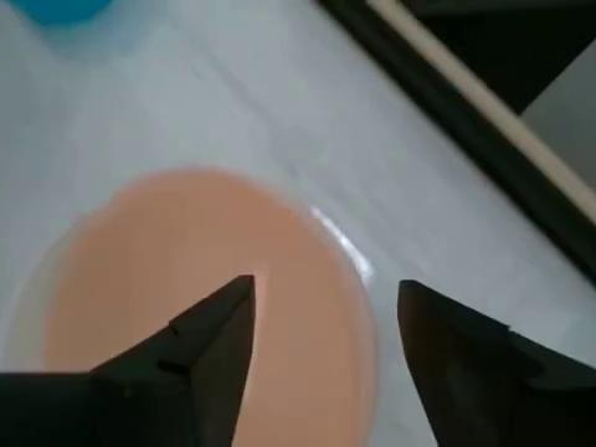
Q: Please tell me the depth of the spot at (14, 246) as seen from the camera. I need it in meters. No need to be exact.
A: Estimated at 0.32 m.
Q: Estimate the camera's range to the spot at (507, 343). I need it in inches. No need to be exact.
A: Looks like 3 in.
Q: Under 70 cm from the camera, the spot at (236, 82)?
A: Yes.
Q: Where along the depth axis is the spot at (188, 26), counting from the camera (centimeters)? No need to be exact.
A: 36 cm or so.
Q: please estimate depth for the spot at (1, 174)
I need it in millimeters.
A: Around 336 mm.
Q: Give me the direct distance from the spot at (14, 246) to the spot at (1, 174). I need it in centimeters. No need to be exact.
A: About 7 cm, straight-line.
